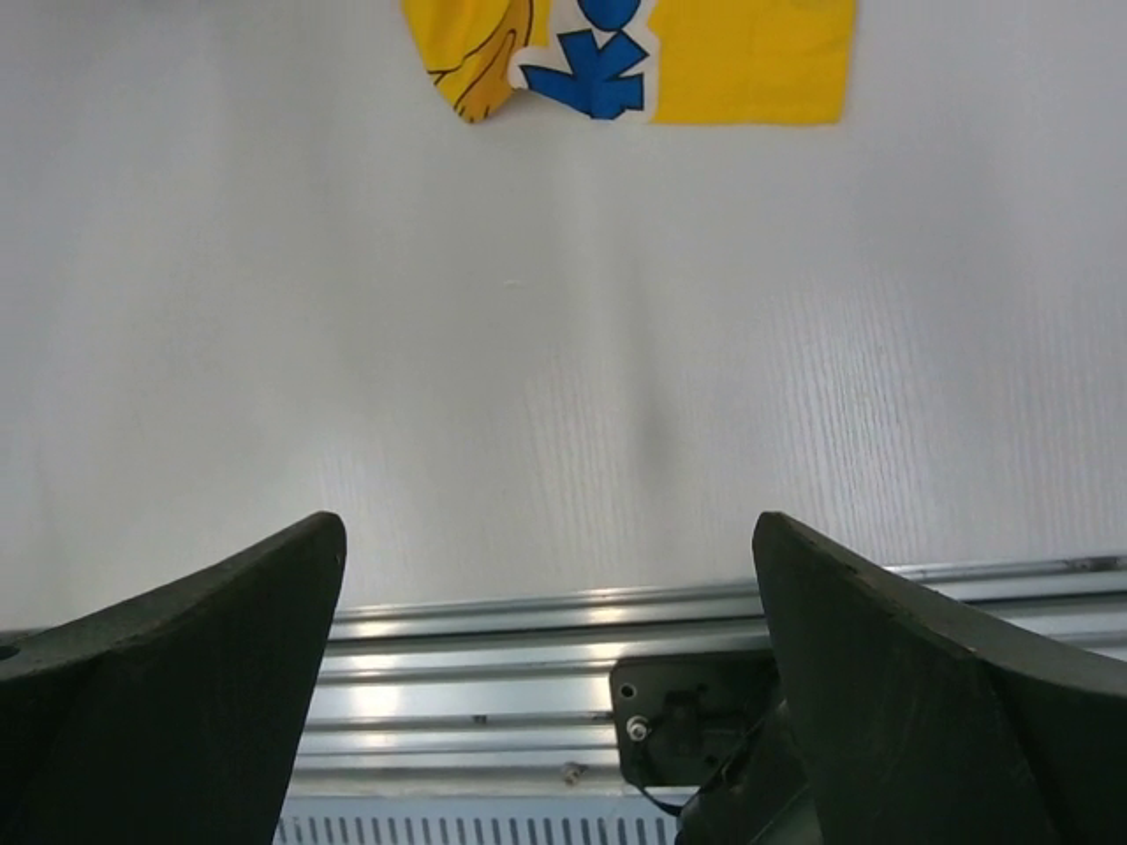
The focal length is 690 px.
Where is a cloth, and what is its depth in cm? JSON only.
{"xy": [643, 60], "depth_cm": 35.1}
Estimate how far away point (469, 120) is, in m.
0.372
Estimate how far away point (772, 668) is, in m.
0.352
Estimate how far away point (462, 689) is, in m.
0.404
